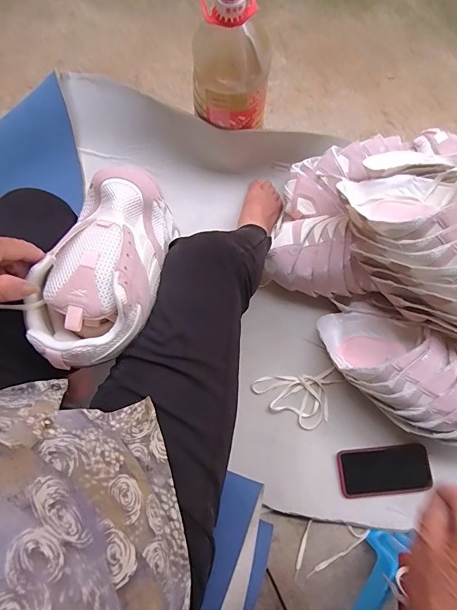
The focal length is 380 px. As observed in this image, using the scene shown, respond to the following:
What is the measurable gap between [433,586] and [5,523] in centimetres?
29.1

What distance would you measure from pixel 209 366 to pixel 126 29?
1.044m

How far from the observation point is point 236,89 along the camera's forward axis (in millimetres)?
671

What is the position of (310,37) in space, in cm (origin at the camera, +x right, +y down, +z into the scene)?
(22.7, -73.7, 104.1)

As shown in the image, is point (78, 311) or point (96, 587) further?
point (78, 311)

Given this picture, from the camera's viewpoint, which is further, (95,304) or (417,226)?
(417,226)

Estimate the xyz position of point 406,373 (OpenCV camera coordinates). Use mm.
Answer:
(281, 107, 596)

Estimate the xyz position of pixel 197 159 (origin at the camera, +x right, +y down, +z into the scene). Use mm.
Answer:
(-70, -325, 843)

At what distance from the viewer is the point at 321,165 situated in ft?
2.536

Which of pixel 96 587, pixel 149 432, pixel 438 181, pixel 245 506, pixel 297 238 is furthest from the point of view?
pixel 297 238

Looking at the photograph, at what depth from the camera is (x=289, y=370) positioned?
749 millimetres

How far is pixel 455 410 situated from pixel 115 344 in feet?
1.745

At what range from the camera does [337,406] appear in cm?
73.5

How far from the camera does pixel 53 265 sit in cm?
38.8

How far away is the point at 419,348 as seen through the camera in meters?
0.597

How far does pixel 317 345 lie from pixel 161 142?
1.814ft

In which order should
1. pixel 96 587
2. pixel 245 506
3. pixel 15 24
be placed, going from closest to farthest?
pixel 96 587, pixel 245 506, pixel 15 24

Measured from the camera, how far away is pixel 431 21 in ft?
3.475

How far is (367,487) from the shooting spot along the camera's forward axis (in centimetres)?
69.6

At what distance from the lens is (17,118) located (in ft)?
2.738

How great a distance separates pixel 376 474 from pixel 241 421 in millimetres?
268

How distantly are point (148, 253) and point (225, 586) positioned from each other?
0.376 m

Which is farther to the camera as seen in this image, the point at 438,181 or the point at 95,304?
the point at 438,181
